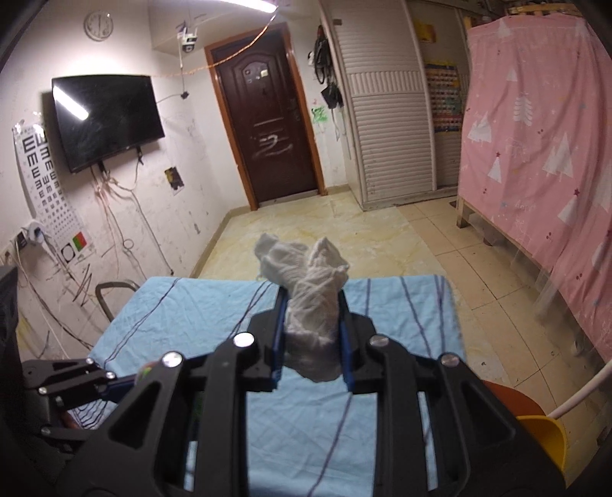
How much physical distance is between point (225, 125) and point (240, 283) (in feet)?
7.760

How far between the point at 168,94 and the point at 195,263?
5.147ft

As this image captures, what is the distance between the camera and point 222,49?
1.752 meters

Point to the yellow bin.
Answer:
(542, 435)

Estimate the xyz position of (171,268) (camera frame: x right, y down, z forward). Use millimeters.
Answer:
(-983, 191, 1455)

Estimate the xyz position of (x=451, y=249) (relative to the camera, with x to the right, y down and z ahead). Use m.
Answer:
(0.963, 0.054, 1.405)

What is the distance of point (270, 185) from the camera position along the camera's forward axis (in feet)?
8.671

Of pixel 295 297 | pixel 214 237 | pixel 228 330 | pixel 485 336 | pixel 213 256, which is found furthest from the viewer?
pixel 214 237

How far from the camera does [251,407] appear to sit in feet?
0.631

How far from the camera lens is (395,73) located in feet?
4.826

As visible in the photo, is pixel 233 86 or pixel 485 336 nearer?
pixel 485 336

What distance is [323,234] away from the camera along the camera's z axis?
1.931 m

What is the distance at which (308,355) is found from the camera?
0.088m

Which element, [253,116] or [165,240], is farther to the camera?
[253,116]

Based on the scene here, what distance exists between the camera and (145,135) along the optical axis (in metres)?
1.194

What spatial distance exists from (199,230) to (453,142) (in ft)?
8.235

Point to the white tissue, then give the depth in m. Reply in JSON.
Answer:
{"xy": [312, 302], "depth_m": 0.095}

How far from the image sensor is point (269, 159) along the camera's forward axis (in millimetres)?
2499

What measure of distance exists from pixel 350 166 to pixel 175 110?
1.786 metres
